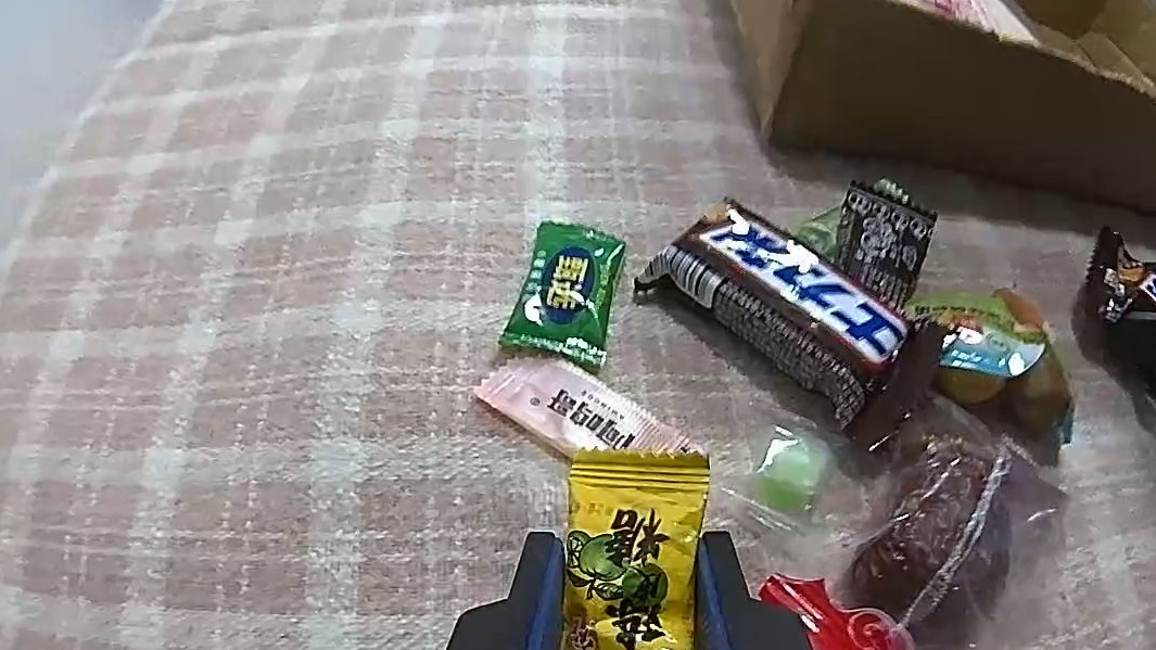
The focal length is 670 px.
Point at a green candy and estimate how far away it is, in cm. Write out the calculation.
Location: (564, 301)
Edge pixels: (522, 283), (612, 305)
Apparent size = √((612 - 522)² + (305 - 283)²) = 93 px
Physical size ≈ 2.3 cm
Distance from the camera = focal length × physical size / apparent size = 670 × 2.3 / 93 = 16.6 cm
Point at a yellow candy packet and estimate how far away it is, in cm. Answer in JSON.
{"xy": [630, 583], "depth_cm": 11.6}
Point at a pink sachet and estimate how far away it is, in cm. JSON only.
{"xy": [582, 412], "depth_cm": 14.7}
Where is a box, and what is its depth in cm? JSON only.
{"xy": [1000, 116], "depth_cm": 19.1}
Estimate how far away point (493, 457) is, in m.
0.143
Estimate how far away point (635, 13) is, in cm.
24.7
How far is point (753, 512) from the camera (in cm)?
14.3
